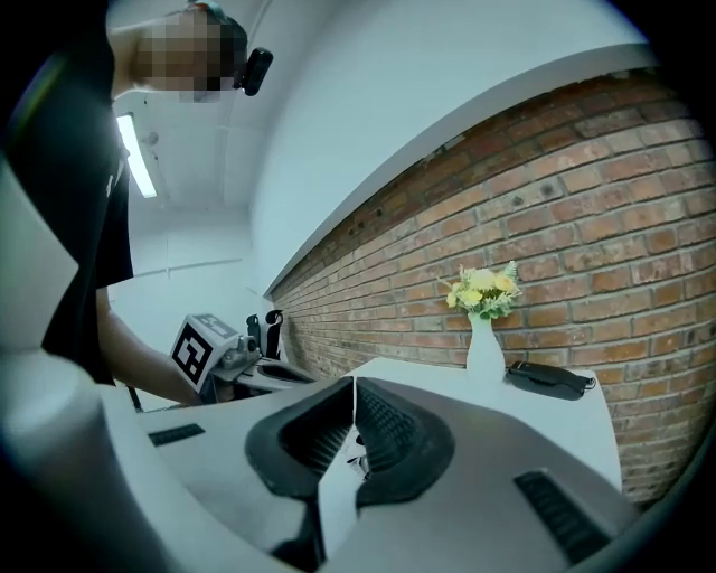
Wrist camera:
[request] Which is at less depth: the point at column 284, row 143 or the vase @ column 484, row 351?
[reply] vase @ column 484, row 351
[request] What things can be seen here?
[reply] Gripper jaws, vase of flowers, black case, white table, person, brick wall, ceiling light
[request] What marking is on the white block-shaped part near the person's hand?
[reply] A black-and-white square marker
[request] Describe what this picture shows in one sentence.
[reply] A wide-angle view past a gripper's black-tipped jaws shows a white table with a vase of flowers and a black case against a brick wall, while a person in dark clothing stands on the left.
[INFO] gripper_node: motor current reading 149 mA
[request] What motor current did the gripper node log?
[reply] 149 mA
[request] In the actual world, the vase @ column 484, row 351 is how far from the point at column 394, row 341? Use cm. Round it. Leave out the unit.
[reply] 39
